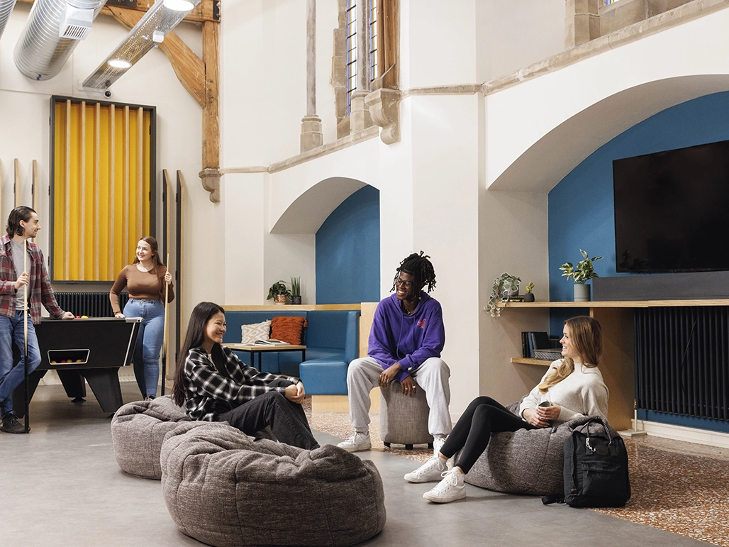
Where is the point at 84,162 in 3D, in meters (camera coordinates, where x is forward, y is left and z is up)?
(9.59, 3.33, 1.32)

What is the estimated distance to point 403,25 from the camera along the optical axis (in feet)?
22.7

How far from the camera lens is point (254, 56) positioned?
10121 mm

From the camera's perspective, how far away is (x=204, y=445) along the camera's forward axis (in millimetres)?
3120

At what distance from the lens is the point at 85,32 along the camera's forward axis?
25.4ft

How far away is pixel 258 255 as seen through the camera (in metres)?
9.97

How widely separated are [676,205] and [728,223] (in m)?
0.45

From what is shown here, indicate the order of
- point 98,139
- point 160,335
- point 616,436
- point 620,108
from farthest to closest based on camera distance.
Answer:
1. point 98,139
2. point 160,335
3. point 620,108
4. point 616,436

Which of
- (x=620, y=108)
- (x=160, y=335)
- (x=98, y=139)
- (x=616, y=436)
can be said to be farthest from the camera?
(x=98, y=139)

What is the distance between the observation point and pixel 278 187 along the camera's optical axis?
9818 millimetres

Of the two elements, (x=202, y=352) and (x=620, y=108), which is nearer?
(x=202, y=352)

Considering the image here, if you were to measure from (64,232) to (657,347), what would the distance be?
6844 millimetres

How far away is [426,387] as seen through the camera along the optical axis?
4.81 metres

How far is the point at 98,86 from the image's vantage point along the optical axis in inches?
382

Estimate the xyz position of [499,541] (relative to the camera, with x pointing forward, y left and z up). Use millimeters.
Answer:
(3030, -510, -1011)

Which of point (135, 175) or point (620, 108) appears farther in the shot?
point (135, 175)

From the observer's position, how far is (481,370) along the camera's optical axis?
659 cm

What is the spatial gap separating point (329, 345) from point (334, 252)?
1.62 meters

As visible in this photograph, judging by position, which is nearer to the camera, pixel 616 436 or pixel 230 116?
pixel 616 436

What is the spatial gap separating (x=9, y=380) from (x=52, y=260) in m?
3.90

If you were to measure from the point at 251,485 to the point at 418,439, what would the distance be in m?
2.29

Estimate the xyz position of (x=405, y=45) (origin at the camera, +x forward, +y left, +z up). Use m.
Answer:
(6.86, -0.35, 1.95)

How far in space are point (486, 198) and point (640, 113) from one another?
4.58 feet
